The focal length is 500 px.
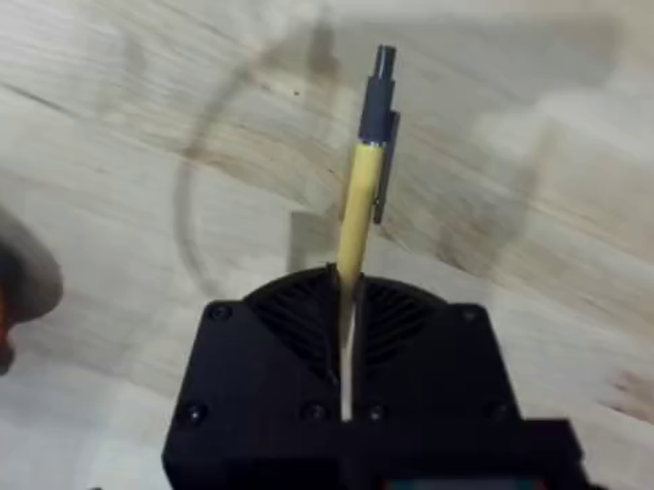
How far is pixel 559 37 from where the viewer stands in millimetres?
237

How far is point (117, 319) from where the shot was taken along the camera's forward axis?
0.915 ft

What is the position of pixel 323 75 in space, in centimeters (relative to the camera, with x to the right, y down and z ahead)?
(-0.2, -8.2, 24.0)

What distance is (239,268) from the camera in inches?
10.68

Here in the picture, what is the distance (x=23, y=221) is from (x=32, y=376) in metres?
0.092

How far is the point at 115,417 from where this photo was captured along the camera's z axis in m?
0.299

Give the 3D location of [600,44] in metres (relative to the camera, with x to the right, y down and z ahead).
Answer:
(0.134, -0.099, 0.238)

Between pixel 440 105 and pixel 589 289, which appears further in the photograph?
pixel 589 289

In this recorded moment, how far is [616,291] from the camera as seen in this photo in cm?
28.2

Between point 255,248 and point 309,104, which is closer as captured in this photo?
point 309,104

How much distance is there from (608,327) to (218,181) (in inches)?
9.36

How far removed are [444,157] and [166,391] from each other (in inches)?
8.09

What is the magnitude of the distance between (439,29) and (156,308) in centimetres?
20.7

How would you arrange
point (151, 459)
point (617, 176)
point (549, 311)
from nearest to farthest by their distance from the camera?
point (617, 176), point (549, 311), point (151, 459)

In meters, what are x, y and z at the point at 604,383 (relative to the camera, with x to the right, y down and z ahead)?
(0.170, 0.085, 0.301)

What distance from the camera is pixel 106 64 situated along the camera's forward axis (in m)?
0.236

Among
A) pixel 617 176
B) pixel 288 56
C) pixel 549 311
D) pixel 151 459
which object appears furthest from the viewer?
pixel 151 459

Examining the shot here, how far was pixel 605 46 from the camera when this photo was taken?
0.783 ft

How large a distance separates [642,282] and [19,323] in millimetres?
349

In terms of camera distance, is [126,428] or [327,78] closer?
[327,78]

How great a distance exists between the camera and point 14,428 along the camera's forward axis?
299 millimetres

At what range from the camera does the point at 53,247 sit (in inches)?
10.43
